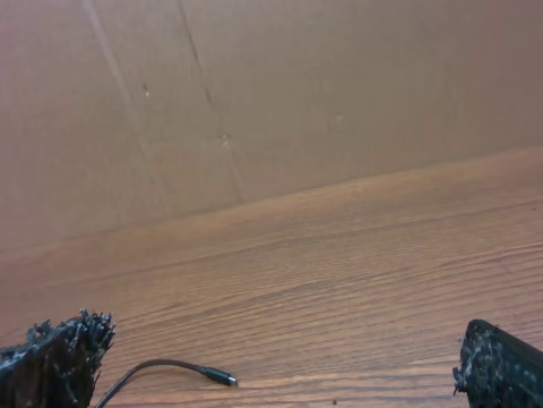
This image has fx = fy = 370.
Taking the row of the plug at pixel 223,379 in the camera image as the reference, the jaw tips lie above it.
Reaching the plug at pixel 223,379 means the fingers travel 5 centimeters left, 20 centimeters down and 15 centimeters forward.
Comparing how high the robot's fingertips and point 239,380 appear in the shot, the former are higher.
